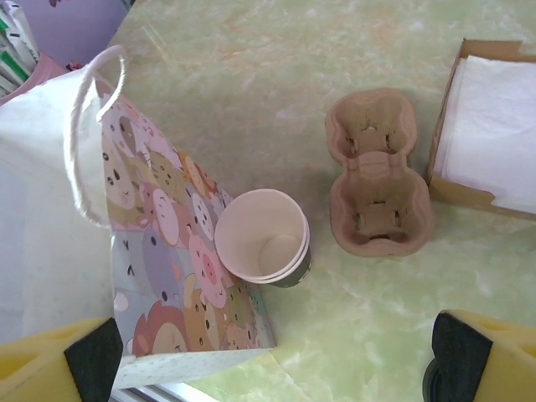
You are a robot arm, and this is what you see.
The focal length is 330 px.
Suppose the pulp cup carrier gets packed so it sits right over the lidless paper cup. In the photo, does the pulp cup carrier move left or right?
Left
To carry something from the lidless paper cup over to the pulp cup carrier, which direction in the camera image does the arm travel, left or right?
Right
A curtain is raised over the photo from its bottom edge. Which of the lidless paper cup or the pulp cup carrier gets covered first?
The lidless paper cup
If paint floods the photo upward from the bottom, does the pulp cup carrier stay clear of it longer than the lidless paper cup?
Yes
